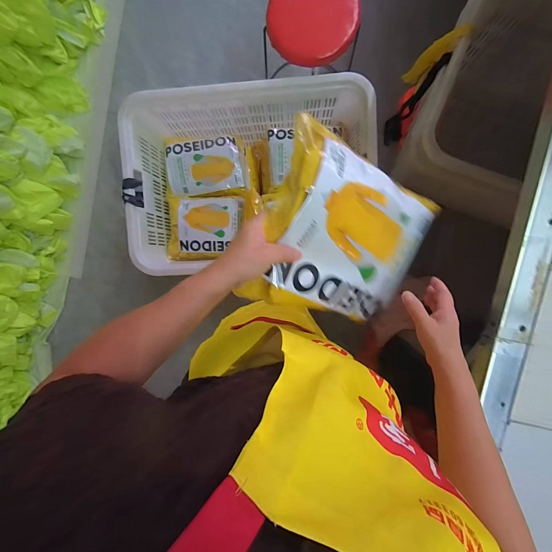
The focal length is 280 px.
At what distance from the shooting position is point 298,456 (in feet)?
0.581

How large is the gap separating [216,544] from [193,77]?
58.40 inches

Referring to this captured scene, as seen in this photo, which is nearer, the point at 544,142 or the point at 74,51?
the point at 544,142

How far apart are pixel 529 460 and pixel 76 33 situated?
86.86 inches

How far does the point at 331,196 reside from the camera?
1.107 ft

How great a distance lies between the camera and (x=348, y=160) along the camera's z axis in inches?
13.73

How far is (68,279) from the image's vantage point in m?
1.311

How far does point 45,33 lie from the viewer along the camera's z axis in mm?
1105

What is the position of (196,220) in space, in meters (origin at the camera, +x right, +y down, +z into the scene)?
(-0.296, -0.205, 1.018)

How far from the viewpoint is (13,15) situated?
971 mm

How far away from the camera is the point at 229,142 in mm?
1054

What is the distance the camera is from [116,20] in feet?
4.032

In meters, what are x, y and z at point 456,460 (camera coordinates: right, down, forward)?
(0.218, 0.223, 0.332)

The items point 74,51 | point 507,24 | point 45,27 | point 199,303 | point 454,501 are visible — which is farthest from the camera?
point 74,51

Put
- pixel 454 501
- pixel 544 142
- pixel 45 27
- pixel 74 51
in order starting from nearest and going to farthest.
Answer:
1. pixel 454 501
2. pixel 544 142
3. pixel 45 27
4. pixel 74 51

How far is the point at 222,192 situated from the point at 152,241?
32.1cm

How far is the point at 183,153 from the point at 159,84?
0.556 metres

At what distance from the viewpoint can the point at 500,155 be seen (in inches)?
41.63

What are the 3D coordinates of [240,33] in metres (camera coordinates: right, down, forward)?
(-0.166, -1.135, 1.290)

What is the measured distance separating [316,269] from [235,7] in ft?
4.957

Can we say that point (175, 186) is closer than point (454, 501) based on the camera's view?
No

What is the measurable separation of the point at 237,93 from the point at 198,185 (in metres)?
0.340

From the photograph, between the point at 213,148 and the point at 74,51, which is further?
the point at 74,51
